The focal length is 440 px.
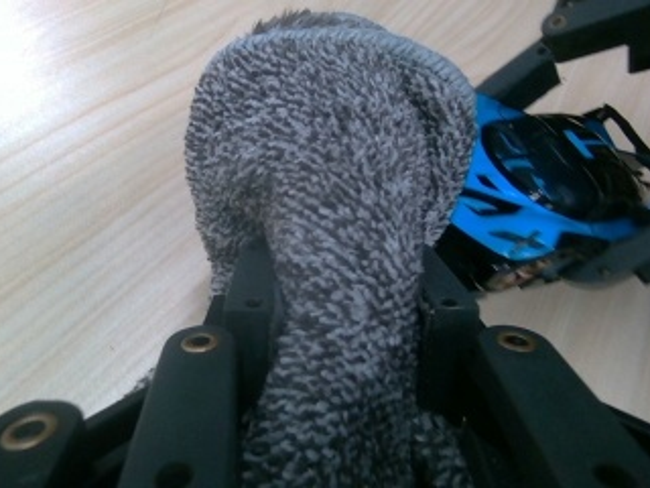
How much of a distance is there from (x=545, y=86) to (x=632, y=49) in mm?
28

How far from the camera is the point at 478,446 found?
0.215ft

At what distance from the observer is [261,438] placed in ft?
0.210

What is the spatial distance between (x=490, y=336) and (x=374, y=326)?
0.018m

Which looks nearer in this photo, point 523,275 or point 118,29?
point 523,275

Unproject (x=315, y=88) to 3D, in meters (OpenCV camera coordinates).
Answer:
(-0.002, -0.031, 0.088)

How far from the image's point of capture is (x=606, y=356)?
203 mm

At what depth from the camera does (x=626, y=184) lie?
0.483 ft

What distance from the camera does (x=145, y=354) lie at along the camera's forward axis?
15.1 centimetres

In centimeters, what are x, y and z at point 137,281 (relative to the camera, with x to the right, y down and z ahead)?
(-7.2, 1.4, 16.3)

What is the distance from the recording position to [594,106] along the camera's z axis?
0.309m

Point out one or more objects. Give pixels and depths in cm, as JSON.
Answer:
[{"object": "cloth", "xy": [332, 204], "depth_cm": 8.0}, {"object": "car", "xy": [561, 184], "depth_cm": 14.5}]

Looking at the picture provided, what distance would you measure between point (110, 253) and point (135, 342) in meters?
0.038

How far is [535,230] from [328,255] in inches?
3.49

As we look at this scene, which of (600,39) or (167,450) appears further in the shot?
(600,39)

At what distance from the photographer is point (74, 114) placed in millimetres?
195

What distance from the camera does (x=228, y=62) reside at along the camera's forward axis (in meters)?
0.094

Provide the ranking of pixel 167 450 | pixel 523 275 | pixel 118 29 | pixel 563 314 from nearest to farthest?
1. pixel 167 450
2. pixel 523 275
3. pixel 563 314
4. pixel 118 29
